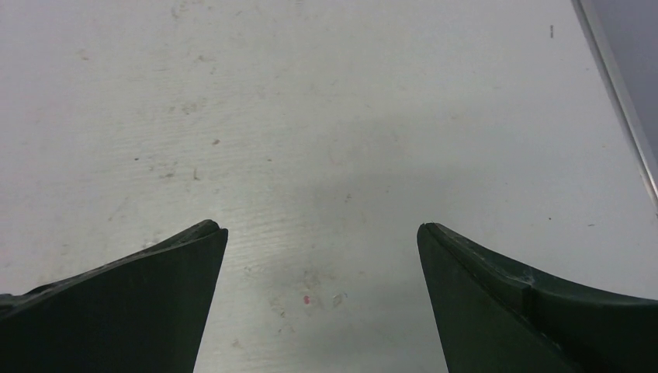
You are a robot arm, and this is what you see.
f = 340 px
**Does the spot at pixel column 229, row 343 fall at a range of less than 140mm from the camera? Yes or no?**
No

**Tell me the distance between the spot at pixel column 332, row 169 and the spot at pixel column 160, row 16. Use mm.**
197mm

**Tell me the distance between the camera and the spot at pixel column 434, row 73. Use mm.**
271mm

